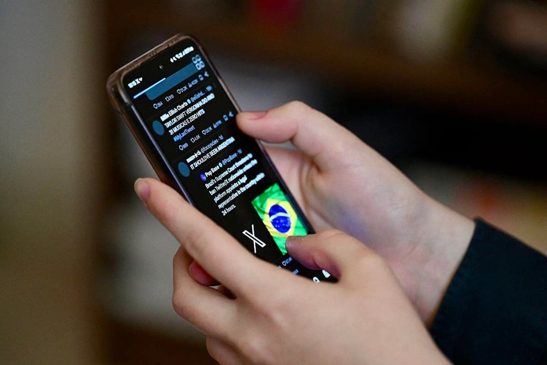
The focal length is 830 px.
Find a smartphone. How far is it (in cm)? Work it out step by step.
Location: (207, 148)
Edges: (137, 58), (314, 280)
Size in the image = √((314 - 137)² + (280 - 58)²) = 284 px
Actual size ≈ 13.8 cm
Distance from the camera = focal length × actual size / size in the image = 830 × 13.8 / 284 = 40.3 cm
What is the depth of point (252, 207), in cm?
41.0
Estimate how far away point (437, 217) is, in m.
0.460
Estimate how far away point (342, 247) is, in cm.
35.5
